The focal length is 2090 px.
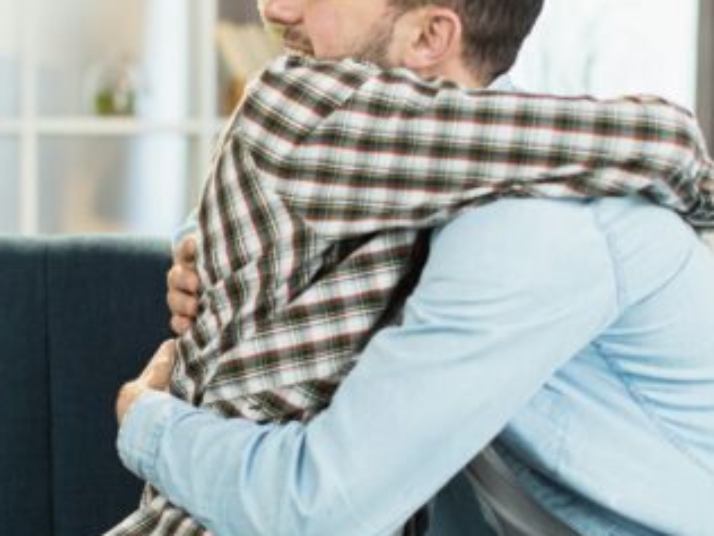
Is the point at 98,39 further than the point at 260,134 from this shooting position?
Yes

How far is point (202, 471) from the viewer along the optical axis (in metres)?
1.43

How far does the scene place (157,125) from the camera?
14.6 ft

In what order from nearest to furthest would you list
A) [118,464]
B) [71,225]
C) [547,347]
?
[547,347] → [118,464] → [71,225]

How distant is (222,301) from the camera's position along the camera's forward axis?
154 centimetres

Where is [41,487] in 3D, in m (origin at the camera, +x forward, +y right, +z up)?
(2.11, -0.32, -0.22)

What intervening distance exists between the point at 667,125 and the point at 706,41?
334 cm

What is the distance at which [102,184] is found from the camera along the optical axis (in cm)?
499

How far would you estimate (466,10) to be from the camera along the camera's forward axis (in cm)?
160

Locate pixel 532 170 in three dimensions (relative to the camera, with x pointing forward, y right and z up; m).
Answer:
(1.42, 0.12, 0.07)

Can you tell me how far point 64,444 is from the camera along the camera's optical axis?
2107 millimetres

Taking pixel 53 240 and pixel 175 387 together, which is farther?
pixel 53 240

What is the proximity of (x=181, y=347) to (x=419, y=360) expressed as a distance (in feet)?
0.88

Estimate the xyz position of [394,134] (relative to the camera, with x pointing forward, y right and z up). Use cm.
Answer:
(144, 3, 9)

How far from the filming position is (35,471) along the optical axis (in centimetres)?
211

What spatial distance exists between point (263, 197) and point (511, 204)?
0.64ft

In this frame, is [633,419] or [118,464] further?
[118,464]

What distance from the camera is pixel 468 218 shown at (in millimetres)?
1423

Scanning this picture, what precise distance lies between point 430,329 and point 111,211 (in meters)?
3.66

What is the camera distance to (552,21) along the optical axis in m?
4.85

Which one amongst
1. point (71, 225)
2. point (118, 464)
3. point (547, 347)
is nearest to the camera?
point (547, 347)

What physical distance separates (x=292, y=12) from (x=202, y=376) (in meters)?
0.29

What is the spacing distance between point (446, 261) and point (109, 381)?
2.55ft
